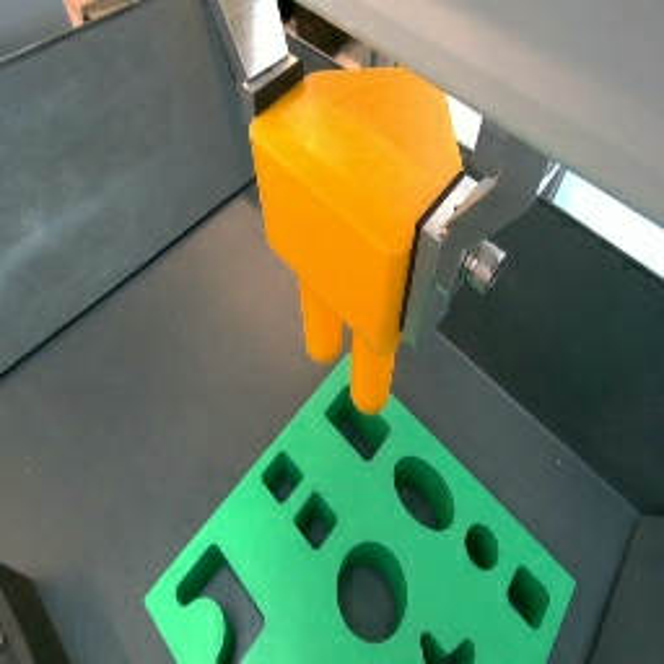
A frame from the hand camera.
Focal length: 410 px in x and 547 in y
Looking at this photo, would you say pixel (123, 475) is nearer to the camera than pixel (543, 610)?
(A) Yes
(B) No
(B) No
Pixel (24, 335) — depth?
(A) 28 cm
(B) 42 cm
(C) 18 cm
(B) 42 cm
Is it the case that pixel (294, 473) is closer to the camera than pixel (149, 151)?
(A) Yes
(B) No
(A) Yes
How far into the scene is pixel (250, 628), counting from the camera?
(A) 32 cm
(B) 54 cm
(A) 32 cm
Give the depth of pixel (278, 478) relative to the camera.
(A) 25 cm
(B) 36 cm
(B) 36 cm
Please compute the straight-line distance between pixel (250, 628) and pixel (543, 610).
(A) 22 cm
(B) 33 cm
(A) 22 cm
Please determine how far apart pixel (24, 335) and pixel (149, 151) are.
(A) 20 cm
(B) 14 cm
(A) 20 cm
